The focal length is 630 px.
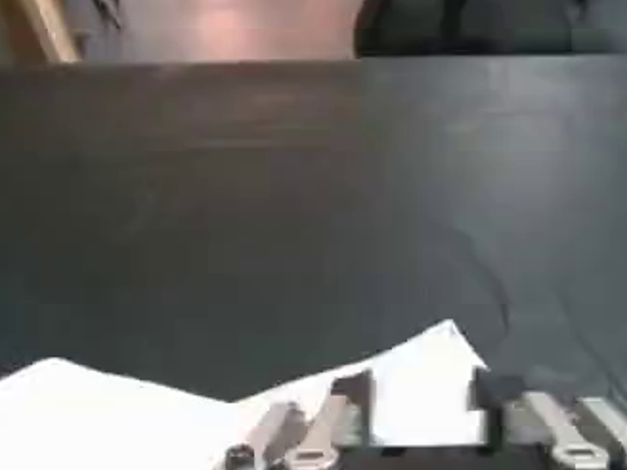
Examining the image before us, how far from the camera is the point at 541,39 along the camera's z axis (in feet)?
4.843

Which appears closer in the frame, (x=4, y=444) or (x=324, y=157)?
(x=4, y=444)

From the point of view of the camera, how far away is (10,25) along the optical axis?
45.05 inches

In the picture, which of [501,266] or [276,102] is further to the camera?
[276,102]

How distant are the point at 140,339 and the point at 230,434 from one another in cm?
7.1

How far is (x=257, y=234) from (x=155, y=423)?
119 mm

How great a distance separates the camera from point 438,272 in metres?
0.280

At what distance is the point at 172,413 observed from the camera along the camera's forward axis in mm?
234

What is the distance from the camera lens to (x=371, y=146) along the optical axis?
0.386m

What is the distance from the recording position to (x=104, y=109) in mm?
482

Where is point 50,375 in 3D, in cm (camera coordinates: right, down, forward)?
(-10.1, 5.4, 25.7)

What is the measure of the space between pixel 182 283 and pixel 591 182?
217 millimetres

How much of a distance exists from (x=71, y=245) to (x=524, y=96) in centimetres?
29.7

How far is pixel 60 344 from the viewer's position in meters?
0.277

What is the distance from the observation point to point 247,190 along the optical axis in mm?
360

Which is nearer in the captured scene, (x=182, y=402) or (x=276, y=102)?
(x=182, y=402)

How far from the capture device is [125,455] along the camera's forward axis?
22.0 centimetres

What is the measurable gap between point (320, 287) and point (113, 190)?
0.522 feet

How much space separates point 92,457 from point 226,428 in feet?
0.147

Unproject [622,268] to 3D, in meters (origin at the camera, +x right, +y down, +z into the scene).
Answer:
(0.138, 0.015, 0.263)

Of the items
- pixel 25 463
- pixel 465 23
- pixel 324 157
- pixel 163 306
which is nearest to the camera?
pixel 25 463

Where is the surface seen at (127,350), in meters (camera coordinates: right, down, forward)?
(-0.075, 0.047, 0.268)

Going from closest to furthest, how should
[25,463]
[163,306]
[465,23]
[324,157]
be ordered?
[25,463] → [163,306] → [324,157] → [465,23]
